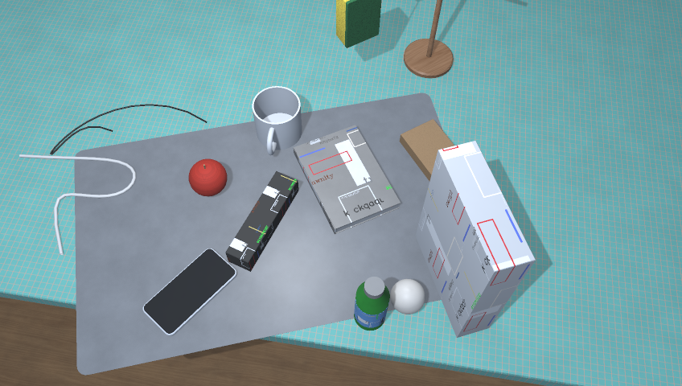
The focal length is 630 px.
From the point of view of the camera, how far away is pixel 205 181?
108.3 cm

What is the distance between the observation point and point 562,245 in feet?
3.586

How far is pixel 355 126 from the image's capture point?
1191 mm

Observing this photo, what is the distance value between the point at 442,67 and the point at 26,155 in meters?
0.823

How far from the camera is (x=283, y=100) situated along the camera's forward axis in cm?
119.1

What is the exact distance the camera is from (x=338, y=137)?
117.8 cm

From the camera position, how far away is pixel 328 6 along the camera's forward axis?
1382mm

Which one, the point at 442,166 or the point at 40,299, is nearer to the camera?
the point at 442,166

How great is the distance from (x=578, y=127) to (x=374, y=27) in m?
0.450

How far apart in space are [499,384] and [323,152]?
32.45 inches

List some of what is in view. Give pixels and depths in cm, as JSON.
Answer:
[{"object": "box", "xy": [425, 145], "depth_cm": 116.6}, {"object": "book", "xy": [346, 178], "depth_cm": 113.2}]

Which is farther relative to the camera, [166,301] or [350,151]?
[350,151]

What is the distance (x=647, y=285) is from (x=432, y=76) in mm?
558

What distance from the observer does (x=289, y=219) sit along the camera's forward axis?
1.110 meters

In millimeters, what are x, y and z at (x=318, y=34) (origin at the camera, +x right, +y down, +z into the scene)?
(-49, -338, 1337)

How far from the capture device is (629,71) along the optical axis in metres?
1.299

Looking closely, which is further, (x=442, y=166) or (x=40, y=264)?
(x=40, y=264)

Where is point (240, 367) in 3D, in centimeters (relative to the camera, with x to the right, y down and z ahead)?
(-25.7, 44.6, 159.3)
